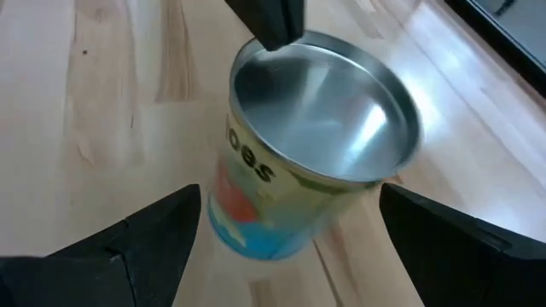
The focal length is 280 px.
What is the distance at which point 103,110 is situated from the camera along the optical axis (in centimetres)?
18.1

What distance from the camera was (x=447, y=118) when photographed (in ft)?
0.873

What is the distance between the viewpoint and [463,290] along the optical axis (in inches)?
2.68

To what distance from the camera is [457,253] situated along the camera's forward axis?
2.74 inches

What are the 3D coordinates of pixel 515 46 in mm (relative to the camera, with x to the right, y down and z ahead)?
(323, -142, 364)

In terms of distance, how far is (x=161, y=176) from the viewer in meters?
0.165

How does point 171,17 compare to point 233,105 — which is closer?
point 233,105

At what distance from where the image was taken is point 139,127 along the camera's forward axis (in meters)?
0.180

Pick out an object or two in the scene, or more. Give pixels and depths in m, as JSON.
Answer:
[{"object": "can", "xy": [307, 145], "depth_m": 0.089}]

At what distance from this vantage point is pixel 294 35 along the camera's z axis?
91 mm

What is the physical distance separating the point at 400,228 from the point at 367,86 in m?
0.055

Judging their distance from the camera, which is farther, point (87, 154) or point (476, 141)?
point (476, 141)

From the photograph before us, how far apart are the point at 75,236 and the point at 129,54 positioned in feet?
0.467

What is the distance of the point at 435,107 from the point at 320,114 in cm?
22.8

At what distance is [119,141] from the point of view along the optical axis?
17.1cm

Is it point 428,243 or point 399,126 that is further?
point 399,126

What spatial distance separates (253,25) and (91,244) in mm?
79

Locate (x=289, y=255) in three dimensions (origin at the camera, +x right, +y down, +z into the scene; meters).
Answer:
(0.011, 0.057, 0.157)
